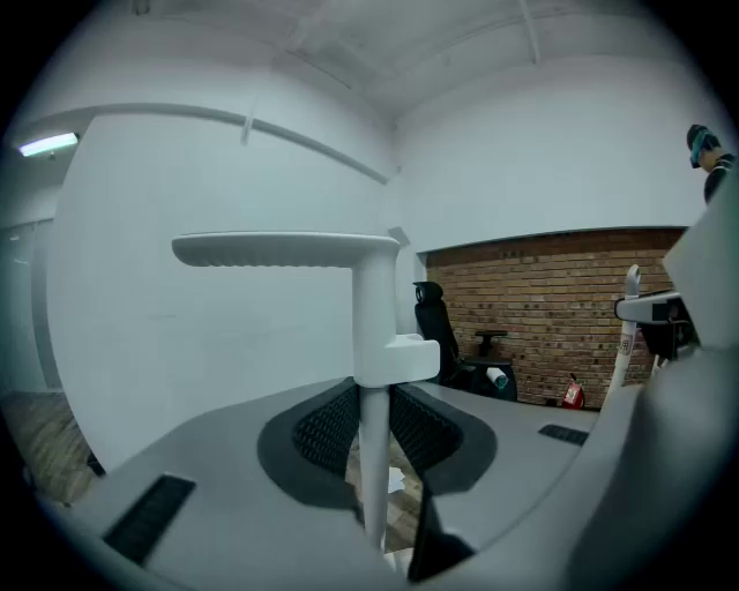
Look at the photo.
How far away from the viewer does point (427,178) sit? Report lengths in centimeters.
140 cm.
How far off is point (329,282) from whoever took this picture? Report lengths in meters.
1.09 m.
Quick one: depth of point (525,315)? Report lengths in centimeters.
107 cm.
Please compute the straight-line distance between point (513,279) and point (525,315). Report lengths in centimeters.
29 cm.
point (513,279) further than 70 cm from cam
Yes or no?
Yes.
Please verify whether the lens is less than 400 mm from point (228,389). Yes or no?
No.
